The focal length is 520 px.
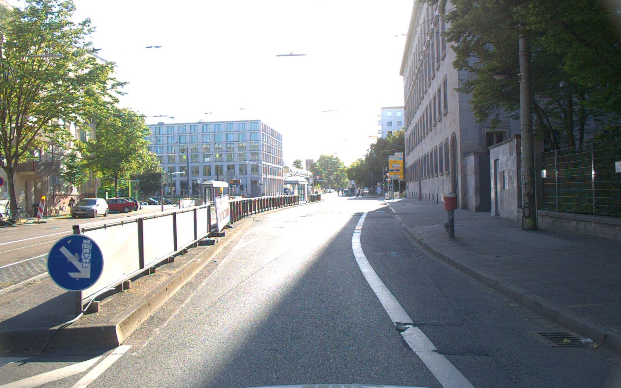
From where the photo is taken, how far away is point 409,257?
11969mm

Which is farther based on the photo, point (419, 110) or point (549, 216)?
point (419, 110)

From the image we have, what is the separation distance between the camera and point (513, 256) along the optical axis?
34.6 feet

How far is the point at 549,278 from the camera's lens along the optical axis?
26.6ft

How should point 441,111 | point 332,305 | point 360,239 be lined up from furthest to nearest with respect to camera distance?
point 441,111 → point 360,239 → point 332,305

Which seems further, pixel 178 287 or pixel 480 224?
pixel 480 224

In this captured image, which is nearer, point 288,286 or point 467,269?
point 288,286

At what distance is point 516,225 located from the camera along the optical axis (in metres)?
16.9

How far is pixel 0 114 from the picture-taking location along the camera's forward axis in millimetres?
32058

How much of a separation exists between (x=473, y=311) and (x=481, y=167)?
75.9ft

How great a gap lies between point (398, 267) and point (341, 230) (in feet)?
28.3

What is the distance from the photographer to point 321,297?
7.65 meters

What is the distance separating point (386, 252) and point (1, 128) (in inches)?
1112

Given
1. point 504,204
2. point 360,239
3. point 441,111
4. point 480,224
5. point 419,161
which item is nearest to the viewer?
point 360,239

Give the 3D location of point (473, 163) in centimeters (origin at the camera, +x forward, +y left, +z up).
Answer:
(2926, -885, 147)

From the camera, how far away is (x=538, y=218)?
15955 mm

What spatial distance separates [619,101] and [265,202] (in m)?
28.9

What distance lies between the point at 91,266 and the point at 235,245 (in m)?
8.92

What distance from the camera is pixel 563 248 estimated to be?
11.0 metres

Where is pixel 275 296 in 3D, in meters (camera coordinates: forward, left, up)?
(7.64, 0.59, -1.48)

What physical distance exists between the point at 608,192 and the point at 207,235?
11.1 m

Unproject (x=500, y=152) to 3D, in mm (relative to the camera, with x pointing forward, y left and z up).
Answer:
(23196, -8196, 1637)

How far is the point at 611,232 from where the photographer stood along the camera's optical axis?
492 inches
